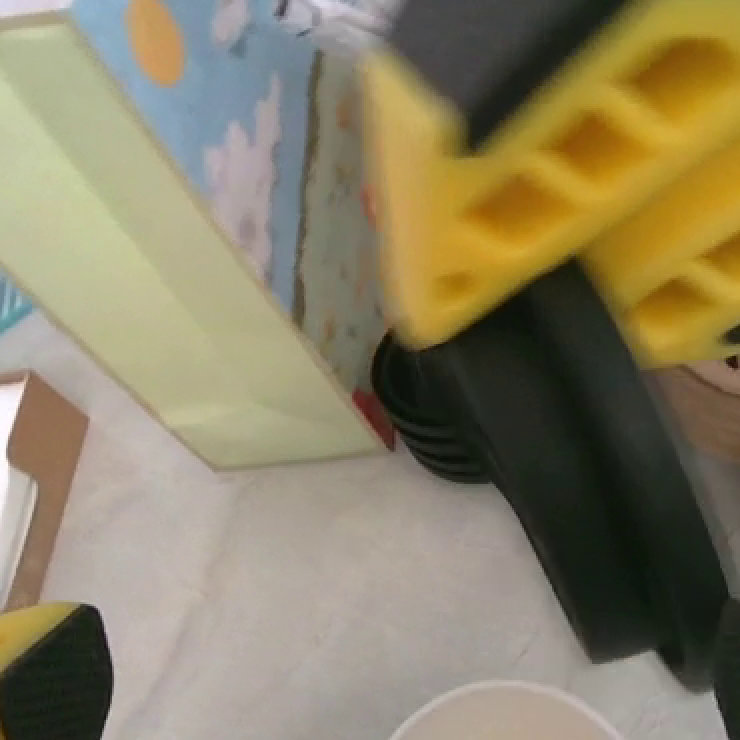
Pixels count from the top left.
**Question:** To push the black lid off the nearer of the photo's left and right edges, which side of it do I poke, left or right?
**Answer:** Left.

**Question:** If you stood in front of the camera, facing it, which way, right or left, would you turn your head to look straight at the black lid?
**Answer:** Left.

